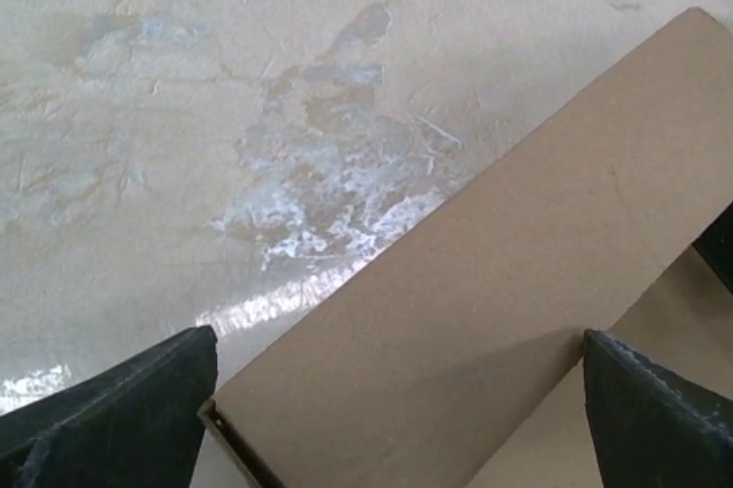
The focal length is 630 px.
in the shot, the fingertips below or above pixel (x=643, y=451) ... above
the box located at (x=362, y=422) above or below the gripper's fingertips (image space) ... below
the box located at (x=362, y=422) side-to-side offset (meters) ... left 0.006
